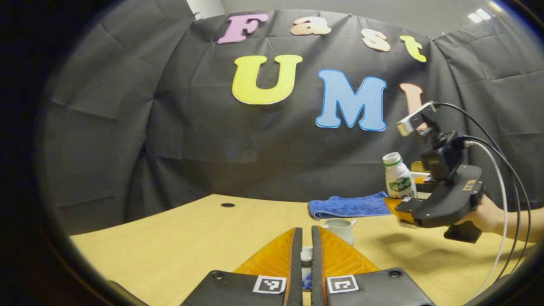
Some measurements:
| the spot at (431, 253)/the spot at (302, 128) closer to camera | The spot at (431, 253). |
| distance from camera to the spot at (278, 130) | 77 cm. |
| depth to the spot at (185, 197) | 80 cm. |
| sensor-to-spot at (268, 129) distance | 78 cm. |
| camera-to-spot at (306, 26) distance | 81 cm. |
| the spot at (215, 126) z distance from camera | 78 cm. |
